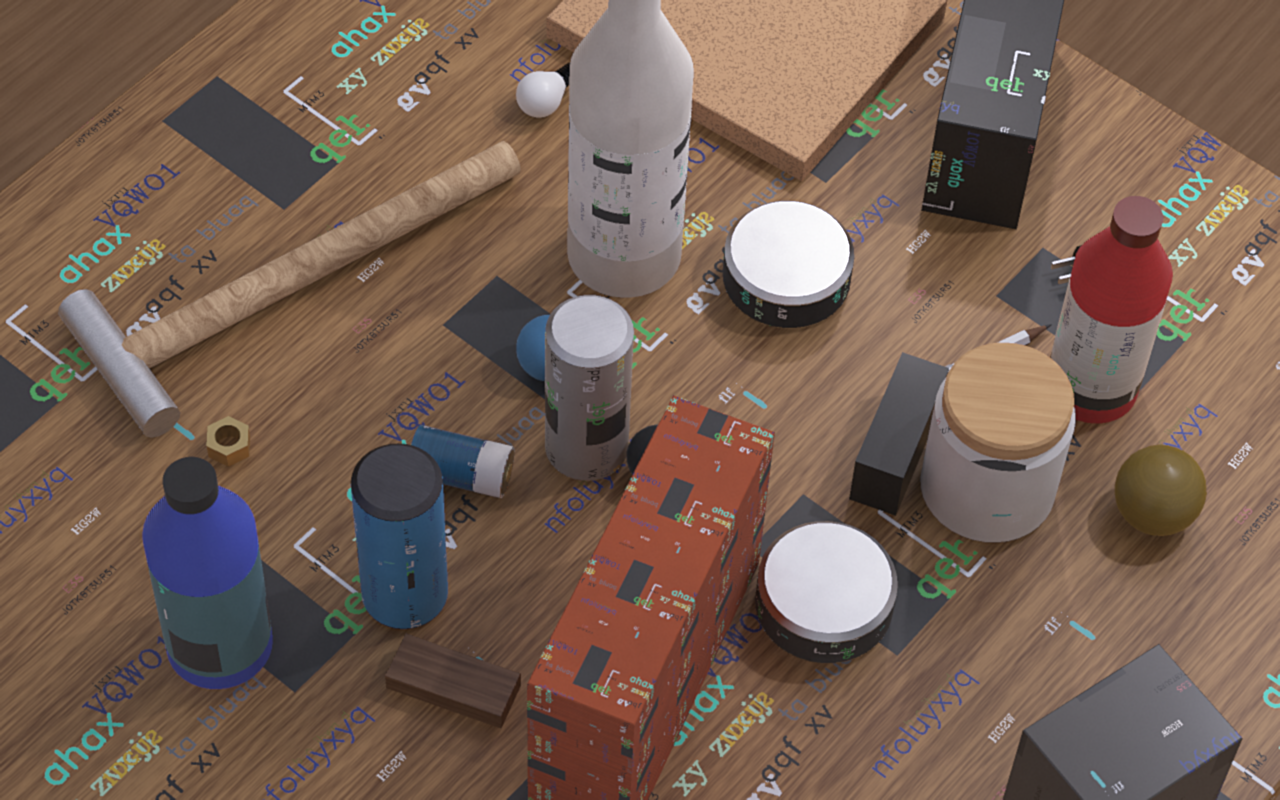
Operator: Give me the direct distance from the spot at pixel (879, 10) to the block located at (453, 680). Report lengths in meters. No need to be exact. Reply in plain English.
Robot: About 0.6 m.
Operator: How far does the nut located at (224, 431) sit from the jar located at (998, 442) (meters)? No need to be exact. Reply in plain English.
Robot: That's roughly 0.5 m.
Operator: What is the depth value of the jar located at (998, 442) (meters)? No need to be exact. Reply in plain English.
Robot: That's 1.8 m.
